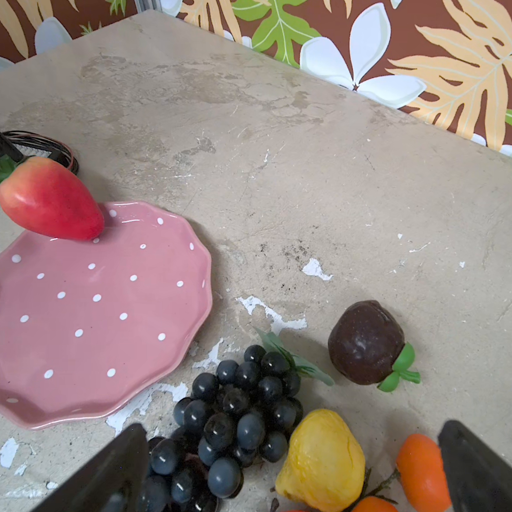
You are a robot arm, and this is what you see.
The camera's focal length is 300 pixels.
- camera depth of the lemon (m): 0.18
- the green-topped mangosteen measured width (m): 0.05
- the lemon grip opening (m): 0.05
